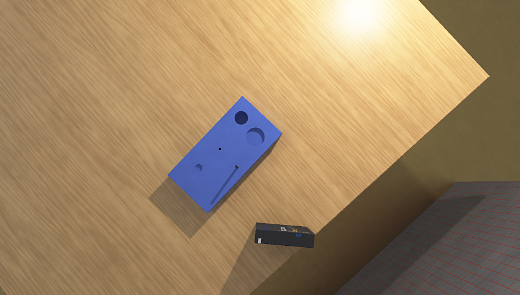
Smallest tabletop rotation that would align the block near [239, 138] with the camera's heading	41 degrees
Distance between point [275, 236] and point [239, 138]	20.9 cm
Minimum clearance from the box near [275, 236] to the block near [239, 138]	7.9 cm
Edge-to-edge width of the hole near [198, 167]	1.4 cm
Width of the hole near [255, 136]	3.5 cm
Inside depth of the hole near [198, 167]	0.4 cm
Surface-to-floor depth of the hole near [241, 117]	2.9 cm
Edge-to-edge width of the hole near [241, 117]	2.6 cm
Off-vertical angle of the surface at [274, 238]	90 degrees
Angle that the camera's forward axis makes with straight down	4 degrees
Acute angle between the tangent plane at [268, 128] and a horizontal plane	0 degrees
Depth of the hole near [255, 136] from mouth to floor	0.7 cm
